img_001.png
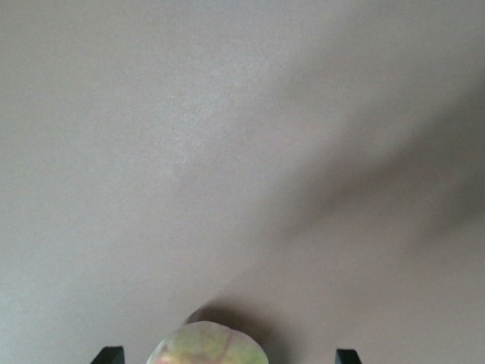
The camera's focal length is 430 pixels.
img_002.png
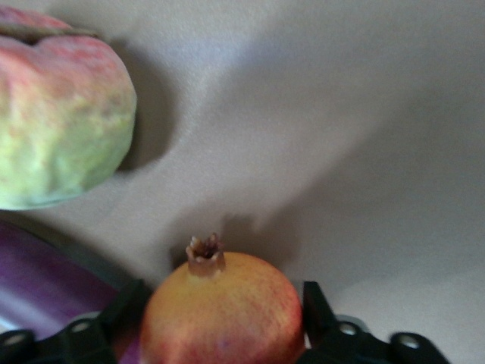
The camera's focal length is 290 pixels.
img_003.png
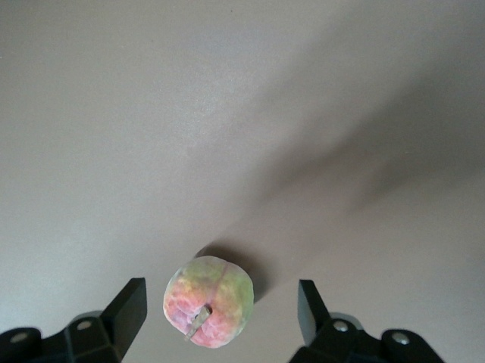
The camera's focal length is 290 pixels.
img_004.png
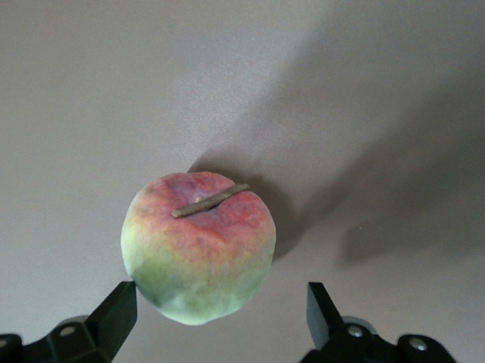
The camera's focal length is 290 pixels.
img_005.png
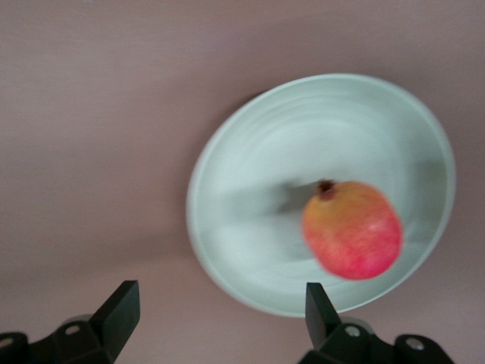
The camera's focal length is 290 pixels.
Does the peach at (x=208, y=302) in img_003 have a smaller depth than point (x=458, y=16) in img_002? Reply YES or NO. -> NO
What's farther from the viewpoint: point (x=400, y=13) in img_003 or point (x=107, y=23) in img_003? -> point (x=107, y=23) in img_003
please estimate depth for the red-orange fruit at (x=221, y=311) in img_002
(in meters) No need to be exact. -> 0.11
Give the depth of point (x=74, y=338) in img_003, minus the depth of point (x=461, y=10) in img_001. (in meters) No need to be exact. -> -0.11
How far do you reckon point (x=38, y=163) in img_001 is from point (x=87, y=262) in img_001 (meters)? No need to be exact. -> 0.07
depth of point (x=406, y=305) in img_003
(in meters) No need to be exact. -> 0.27
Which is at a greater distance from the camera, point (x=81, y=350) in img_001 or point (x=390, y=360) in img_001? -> point (x=81, y=350) in img_001
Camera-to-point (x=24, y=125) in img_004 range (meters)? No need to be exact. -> 0.21
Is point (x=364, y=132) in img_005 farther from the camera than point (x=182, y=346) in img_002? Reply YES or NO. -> YES
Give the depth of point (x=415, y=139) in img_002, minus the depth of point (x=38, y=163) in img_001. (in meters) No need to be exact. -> -0.16
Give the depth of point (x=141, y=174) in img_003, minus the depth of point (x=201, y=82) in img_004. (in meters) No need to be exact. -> 0.11
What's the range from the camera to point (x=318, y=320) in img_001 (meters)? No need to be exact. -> 0.27
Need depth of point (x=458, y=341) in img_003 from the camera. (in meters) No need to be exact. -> 0.27
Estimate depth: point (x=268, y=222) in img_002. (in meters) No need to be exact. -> 0.15
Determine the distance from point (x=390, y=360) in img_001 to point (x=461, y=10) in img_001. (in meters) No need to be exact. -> 0.21
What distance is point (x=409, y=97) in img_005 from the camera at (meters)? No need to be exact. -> 0.25
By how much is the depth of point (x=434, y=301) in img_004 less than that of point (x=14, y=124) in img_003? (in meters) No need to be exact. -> 0.11
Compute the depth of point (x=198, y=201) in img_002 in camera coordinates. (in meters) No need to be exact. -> 0.15
